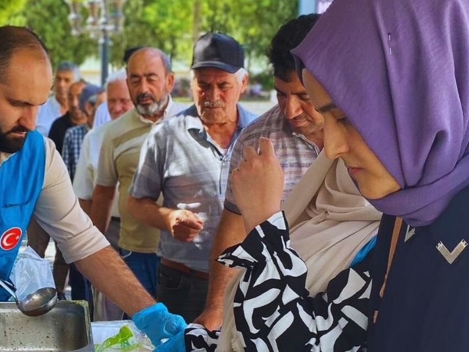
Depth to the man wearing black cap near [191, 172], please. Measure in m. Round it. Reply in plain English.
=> About 3.0m from the camera.
